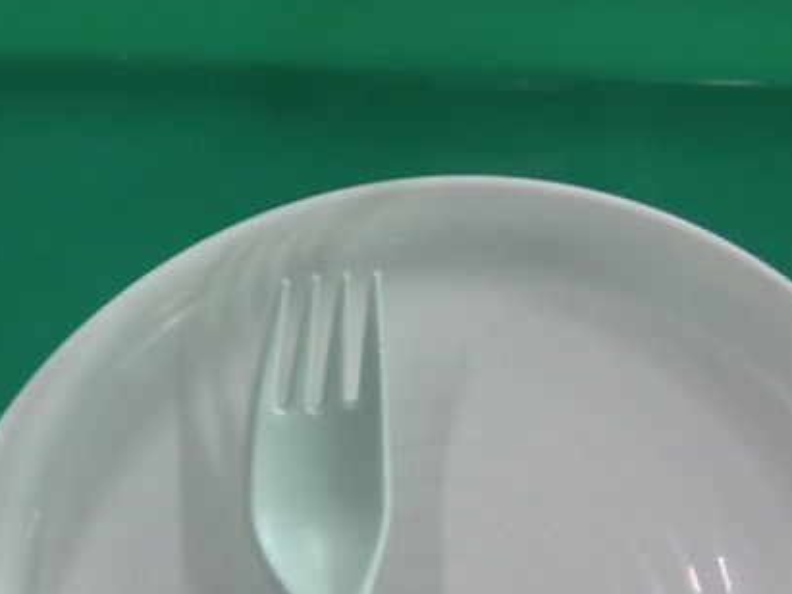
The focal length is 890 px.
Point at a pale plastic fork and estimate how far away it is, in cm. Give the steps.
Pixel: (318, 446)
Endpoints: (249, 482), (388, 482)
Apparent span = 388 - 249 = 139 px
Physical span: about 2.3 cm
Depth = focal length * physical span / apparent span = 890 * 2.3 / 139 = 14.7 cm
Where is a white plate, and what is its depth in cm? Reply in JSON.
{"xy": [636, 423], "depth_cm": 16.7}
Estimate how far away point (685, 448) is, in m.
0.167
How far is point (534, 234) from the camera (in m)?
0.158
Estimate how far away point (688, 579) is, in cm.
16.7
